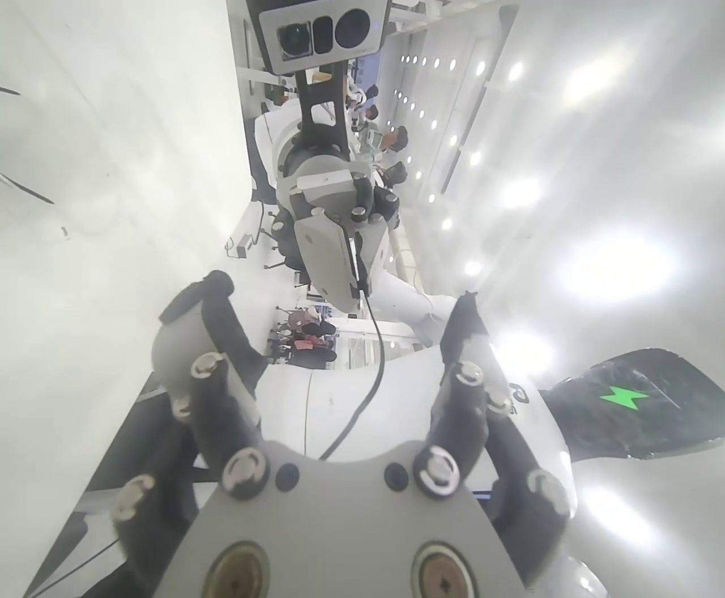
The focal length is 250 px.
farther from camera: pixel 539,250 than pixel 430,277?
No.

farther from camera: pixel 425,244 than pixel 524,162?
Yes.

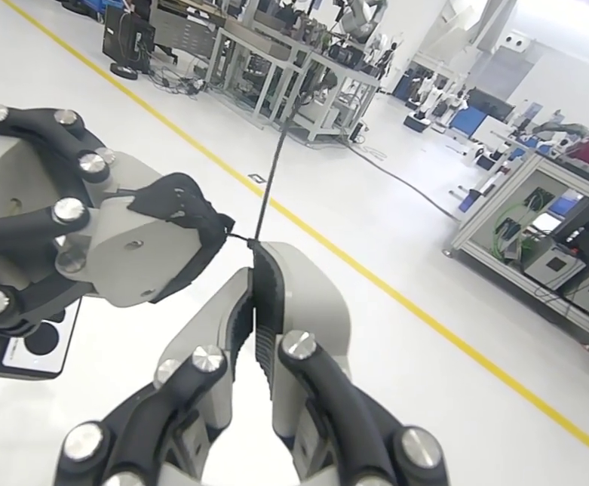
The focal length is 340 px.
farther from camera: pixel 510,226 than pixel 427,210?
No.

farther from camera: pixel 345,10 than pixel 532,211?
Yes.

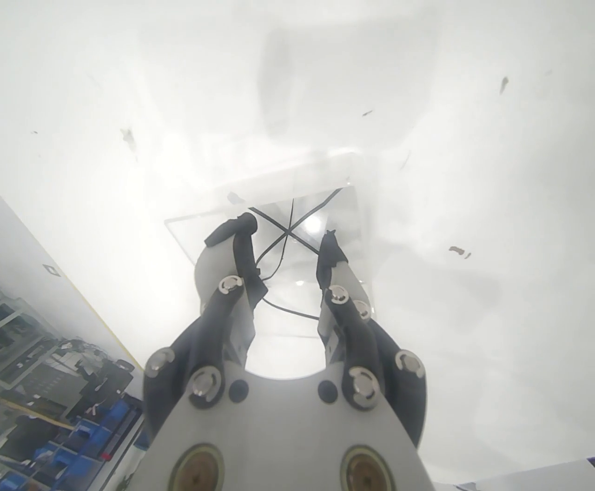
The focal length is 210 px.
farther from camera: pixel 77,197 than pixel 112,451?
No.

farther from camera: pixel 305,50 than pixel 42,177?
No.

